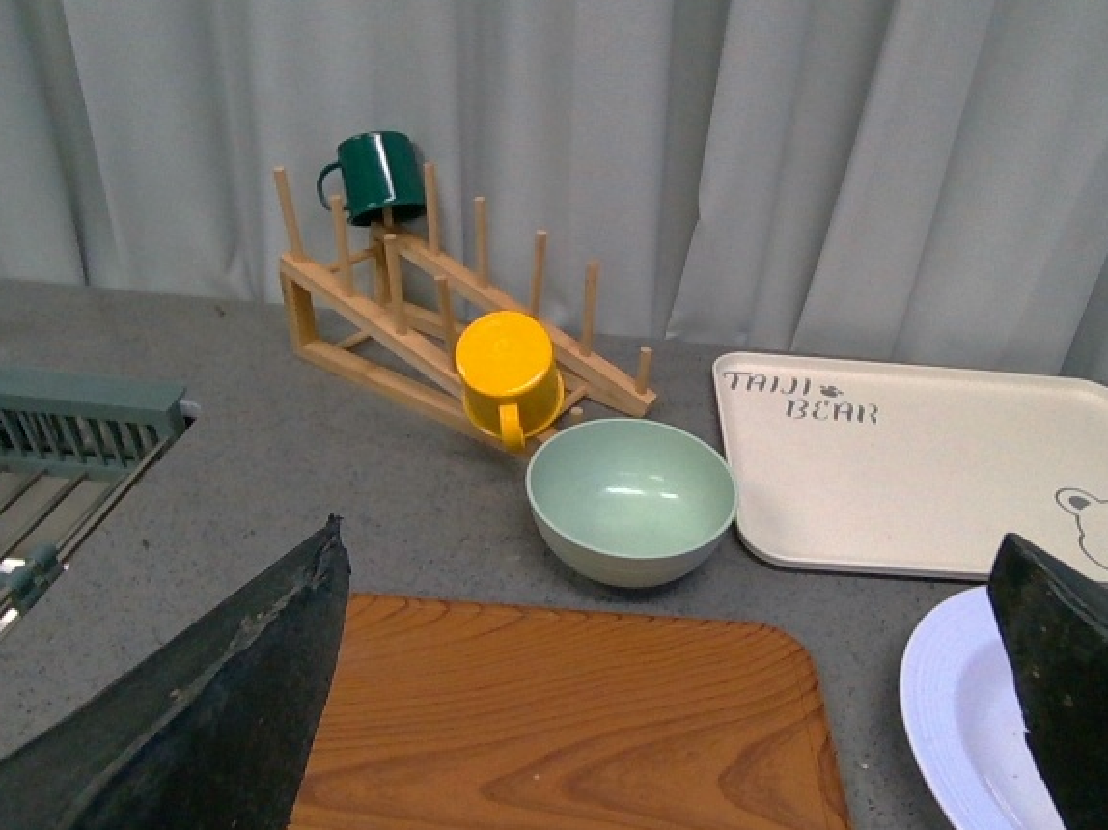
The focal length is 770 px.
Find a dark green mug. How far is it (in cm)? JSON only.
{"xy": [377, 172], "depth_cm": 68.9}
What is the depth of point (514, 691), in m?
0.412
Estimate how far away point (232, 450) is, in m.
0.595
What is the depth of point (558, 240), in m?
0.730
